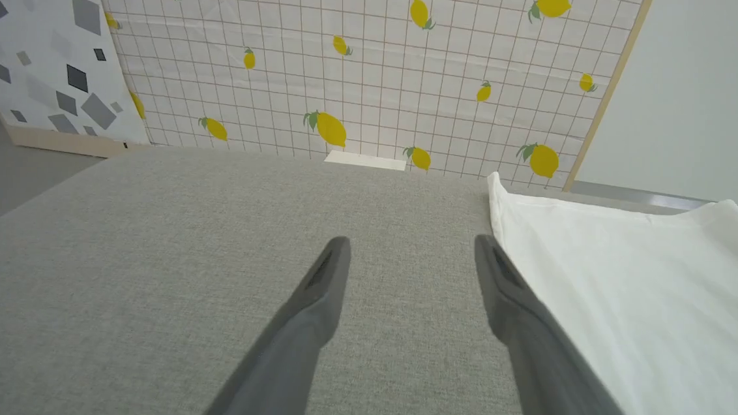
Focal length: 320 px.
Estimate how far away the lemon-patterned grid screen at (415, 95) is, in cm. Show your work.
True size ≈ 127.6 cm
Edge pixels: (136, 95), (609, 95)
Apparent size = 609 − 136 = 473 px
Distance = focal length × true size / apparent size = 320 × 127.6 / 473 = 86.3 cm
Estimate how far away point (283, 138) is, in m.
0.93
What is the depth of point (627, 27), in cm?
68.0
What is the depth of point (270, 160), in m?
0.39
